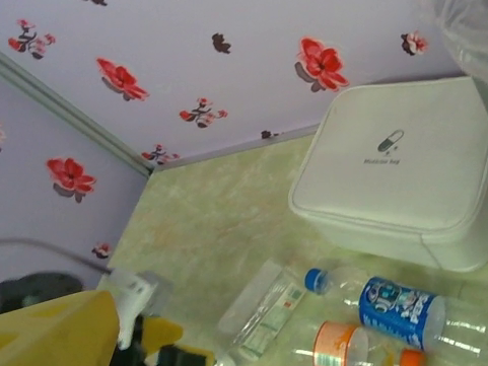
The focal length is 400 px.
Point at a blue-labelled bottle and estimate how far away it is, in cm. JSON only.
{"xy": [443, 326], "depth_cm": 38.9}
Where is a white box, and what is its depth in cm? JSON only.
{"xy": [405, 175], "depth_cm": 46.5}
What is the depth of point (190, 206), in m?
0.822
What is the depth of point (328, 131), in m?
0.587
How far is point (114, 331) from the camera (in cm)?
9.4
